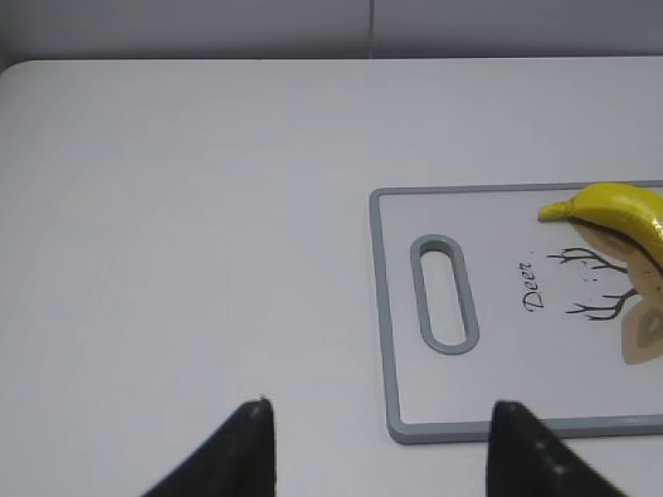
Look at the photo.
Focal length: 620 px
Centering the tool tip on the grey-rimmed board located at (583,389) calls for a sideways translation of 0.134 m to the right.
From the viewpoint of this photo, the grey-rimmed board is 0.398 m away.
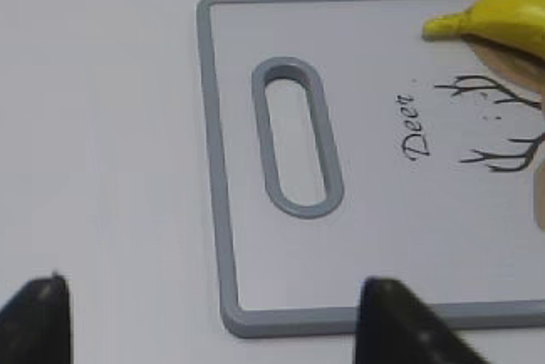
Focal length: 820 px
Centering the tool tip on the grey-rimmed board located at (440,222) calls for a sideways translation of 0.118 m to the right.
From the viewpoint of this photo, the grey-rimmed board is 0.413 m away.
